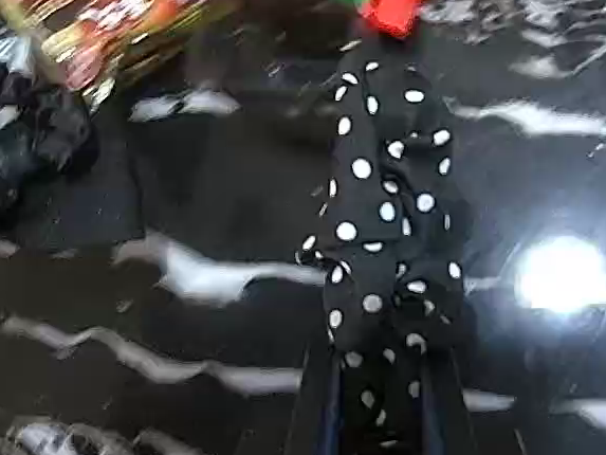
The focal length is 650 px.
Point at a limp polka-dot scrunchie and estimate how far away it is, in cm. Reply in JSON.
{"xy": [381, 242], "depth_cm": 12.5}
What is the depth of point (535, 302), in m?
0.17
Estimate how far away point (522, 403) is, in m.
0.17
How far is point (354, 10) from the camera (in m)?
0.18
